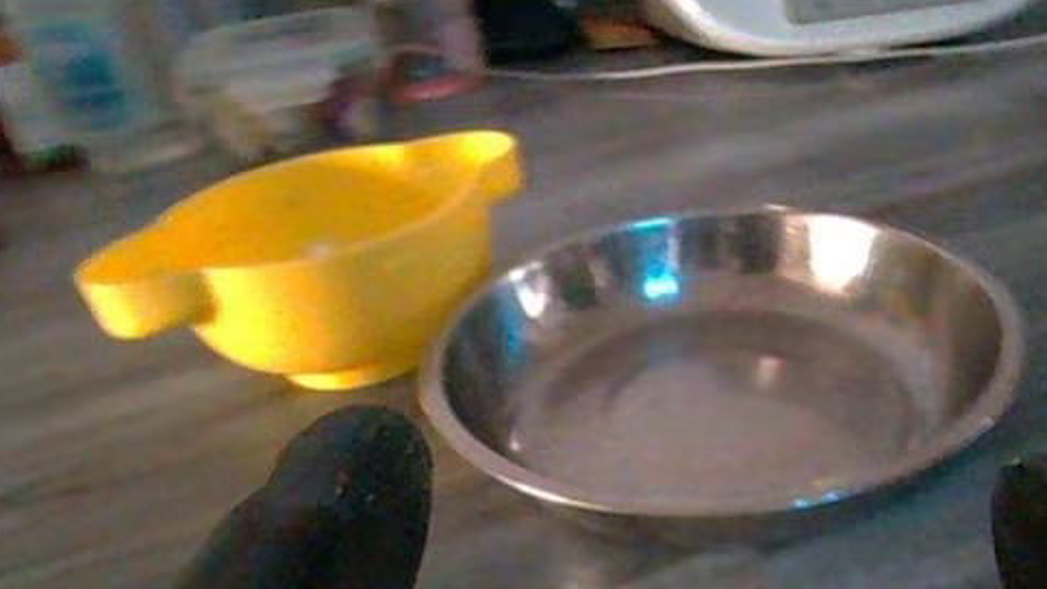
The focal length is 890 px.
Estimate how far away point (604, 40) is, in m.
0.659
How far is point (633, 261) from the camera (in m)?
0.296
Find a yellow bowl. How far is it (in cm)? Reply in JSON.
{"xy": [316, 268], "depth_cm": 24.4}
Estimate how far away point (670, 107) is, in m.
0.522
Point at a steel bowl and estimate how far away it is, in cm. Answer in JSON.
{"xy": [746, 372], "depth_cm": 27.0}
